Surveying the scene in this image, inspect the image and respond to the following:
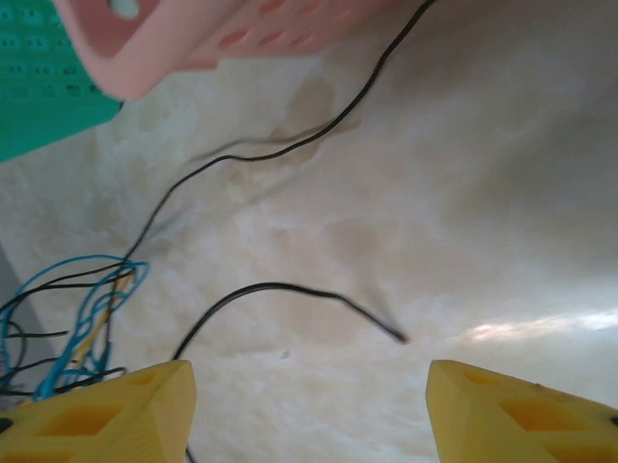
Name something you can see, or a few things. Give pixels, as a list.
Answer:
- loose black strand (281, 285)

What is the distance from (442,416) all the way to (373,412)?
0.114m

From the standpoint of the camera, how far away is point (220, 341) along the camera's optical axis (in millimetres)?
250

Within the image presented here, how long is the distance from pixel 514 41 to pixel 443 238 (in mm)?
66

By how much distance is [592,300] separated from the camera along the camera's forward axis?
0.384 ft

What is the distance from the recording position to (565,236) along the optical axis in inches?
4.56

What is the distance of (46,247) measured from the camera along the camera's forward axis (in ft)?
1.281

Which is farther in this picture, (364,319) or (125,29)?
(364,319)

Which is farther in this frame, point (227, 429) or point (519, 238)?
point (227, 429)

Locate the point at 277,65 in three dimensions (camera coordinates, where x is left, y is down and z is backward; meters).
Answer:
(0.013, -0.071, -0.157)

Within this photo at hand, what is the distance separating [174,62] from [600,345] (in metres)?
0.146

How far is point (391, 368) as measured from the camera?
0.172 meters

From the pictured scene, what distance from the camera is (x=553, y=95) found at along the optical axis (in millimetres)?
107

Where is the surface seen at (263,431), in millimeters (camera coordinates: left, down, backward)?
(31, 132, -254)

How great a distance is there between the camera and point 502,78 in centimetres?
11.3

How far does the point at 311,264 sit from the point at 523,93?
0.360 feet

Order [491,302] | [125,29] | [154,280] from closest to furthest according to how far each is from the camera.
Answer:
[125,29] < [491,302] < [154,280]

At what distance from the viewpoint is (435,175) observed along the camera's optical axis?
13.4cm
